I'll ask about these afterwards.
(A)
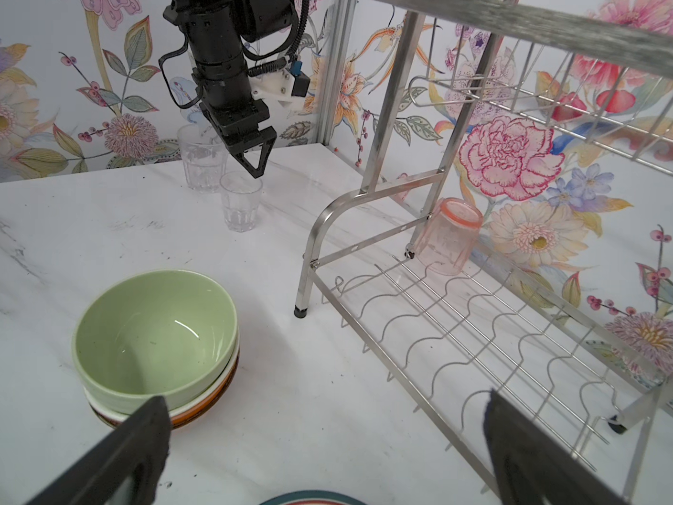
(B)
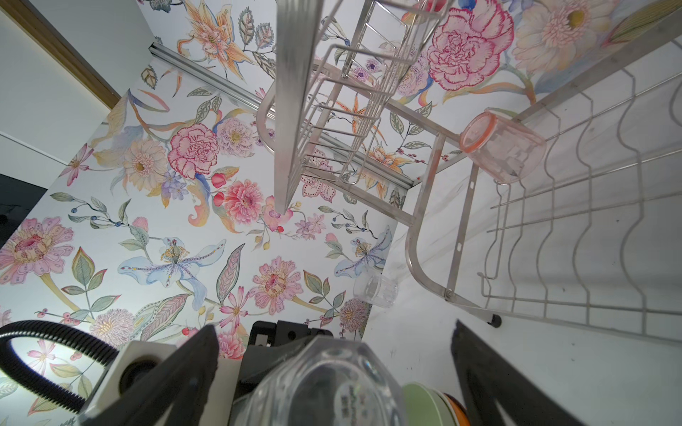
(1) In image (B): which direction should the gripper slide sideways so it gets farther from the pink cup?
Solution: left
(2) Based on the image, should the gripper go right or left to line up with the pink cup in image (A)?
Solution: right
